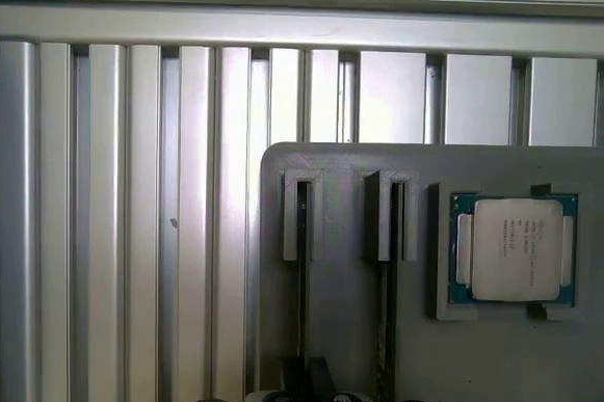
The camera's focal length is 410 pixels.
- Check whether the processor chip measures more than 90 millimetres from side to side.
- No.
- What distance is the grey holder from the camera at? Tell me briefly.
- Estimated at 178 millimetres.
- Compute the norm of the vector from the grey holder located at (344, 335) to the slatted aluminium table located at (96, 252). Tell me briefly.
- It comes to 117 millimetres.
